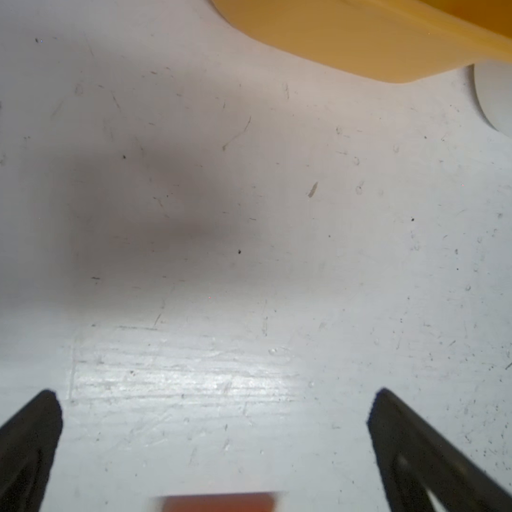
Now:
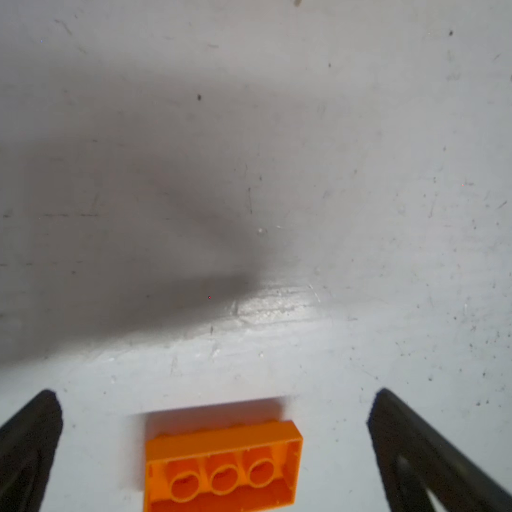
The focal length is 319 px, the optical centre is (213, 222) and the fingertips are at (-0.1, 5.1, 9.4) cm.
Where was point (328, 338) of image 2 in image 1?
[316, 443]
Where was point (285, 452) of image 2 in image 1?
out of view
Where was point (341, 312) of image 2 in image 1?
[327, 421]
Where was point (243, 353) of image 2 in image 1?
[247, 449]
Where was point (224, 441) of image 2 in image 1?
out of view
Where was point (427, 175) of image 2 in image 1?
[395, 317]
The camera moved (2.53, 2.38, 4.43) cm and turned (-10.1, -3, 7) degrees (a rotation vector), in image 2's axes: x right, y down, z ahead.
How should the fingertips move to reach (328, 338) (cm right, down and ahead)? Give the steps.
Same point in image 1: (316, 443)
Lens distortion: small, but non-square pixels can throw off triangulation
Depth: about 14.2 cm
Right of the camera: about 5.1 cm
Down from the camera: about 4.8 cm
Offset = (right, down, depth) - fingertips = (5.1, 4.8, 14.2) - (-0.1, 5.1, 9.4) = (5.2, -0.3, 4.8) cm
Between the fingers? no
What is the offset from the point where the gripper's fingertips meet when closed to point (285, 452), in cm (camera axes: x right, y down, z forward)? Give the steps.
Same point in image 1: out of view, so can't triangulate
Depth: about 13.7 cm
Right of the camera: about 3.1 cm
Down from the camera: about 9.3 cm
Offset = (right, down, depth) - fingertips = (3.1, 9.3, 13.7) - (-0.1, 5.1, 9.4) = (3.2, 4.2, 4.3) cm
Between the fingers? no
